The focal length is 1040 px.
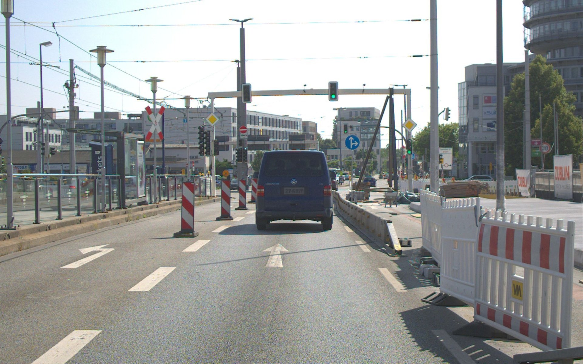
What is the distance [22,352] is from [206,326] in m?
2.01

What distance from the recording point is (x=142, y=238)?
870 inches

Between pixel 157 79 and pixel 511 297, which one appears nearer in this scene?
pixel 511 297

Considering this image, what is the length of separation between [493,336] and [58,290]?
585 cm

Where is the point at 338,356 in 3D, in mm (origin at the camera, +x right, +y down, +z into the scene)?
(389, 1422, 8365)

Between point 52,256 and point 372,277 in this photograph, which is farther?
point 52,256

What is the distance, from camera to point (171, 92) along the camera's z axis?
37480 mm

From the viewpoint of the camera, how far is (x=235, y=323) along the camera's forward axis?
1005 cm

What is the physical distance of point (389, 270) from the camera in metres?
15.2

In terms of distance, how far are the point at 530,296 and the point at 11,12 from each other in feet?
45.8

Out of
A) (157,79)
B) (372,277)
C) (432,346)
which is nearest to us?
(432,346)

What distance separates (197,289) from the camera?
12832 millimetres

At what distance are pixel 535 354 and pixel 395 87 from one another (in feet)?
156

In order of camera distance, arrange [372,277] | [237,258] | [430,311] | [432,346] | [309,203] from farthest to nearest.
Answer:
1. [309,203]
2. [237,258]
3. [372,277]
4. [430,311]
5. [432,346]

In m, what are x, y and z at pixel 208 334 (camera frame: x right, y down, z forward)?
(-0.74, 1.40, 9.39)

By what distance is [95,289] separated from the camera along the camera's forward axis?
502 inches

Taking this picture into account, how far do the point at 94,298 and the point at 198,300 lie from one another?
1.20 m

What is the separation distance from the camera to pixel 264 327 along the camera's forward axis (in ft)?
32.6

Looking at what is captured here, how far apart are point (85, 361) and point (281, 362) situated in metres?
1.51

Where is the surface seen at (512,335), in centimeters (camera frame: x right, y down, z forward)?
(182, 128, 849)

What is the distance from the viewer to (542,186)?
4802 cm

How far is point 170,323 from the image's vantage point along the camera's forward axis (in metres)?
10.1

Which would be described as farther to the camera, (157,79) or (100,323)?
(157,79)
